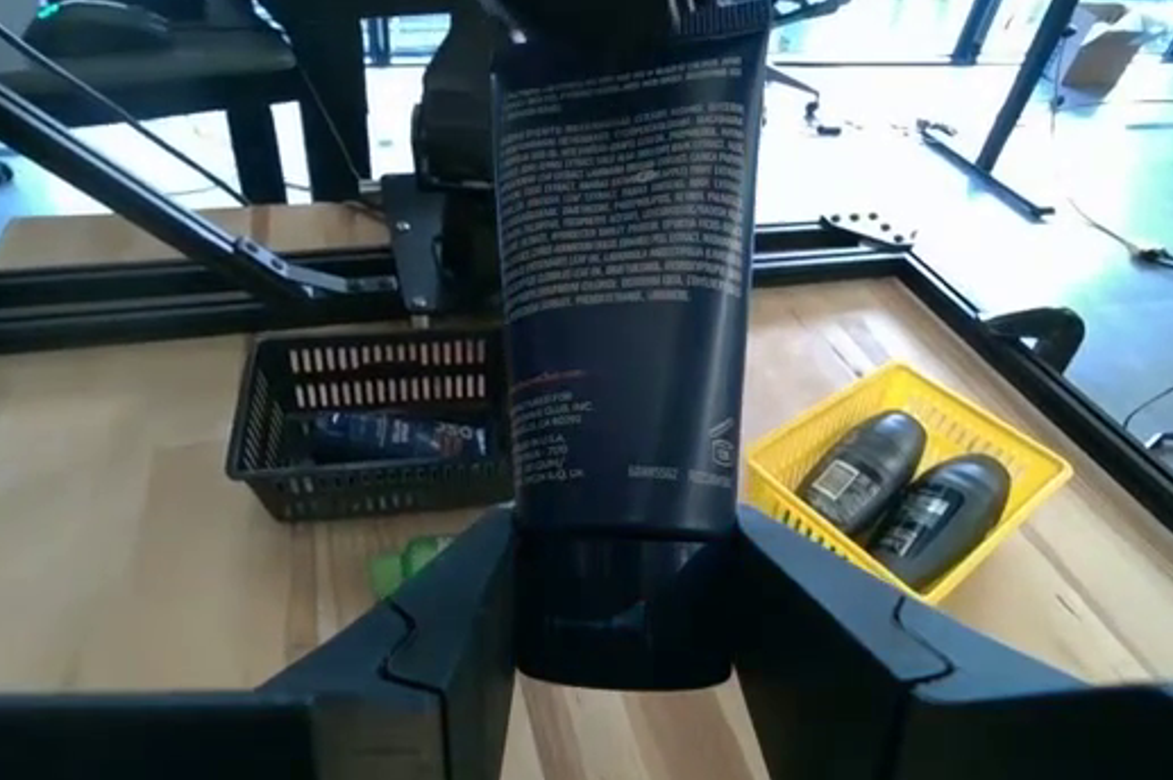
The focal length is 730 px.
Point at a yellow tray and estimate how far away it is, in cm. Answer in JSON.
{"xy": [965, 429], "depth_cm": 42.7}
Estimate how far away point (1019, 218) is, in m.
2.734
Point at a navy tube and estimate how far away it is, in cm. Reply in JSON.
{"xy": [627, 130], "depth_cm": 10.5}
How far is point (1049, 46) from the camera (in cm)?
268.5
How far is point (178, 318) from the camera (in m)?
0.492
